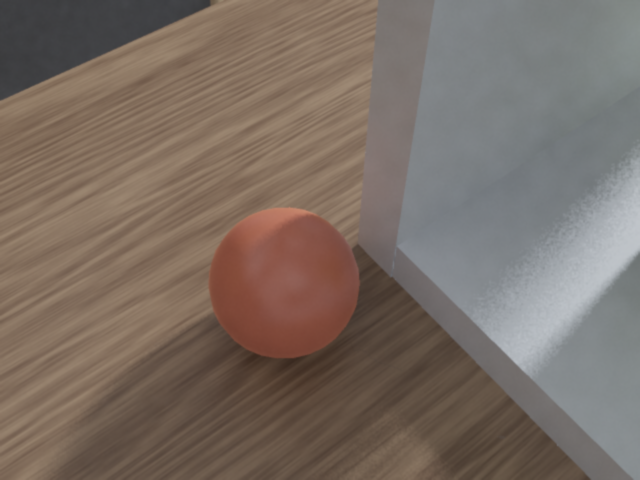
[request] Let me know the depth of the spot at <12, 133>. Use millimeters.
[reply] Around 253 millimeters
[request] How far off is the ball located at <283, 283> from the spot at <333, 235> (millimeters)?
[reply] Around 20 millimeters
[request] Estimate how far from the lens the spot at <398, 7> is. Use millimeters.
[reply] Around 150 millimeters
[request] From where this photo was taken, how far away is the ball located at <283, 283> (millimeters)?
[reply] Around 174 millimeters
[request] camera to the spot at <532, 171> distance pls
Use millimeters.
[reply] Around 223 millimeters
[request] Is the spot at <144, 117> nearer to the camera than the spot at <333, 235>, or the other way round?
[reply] The spot at <333, 235>
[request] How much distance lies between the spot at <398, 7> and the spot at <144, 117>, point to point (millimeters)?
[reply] Around 133 millimeters
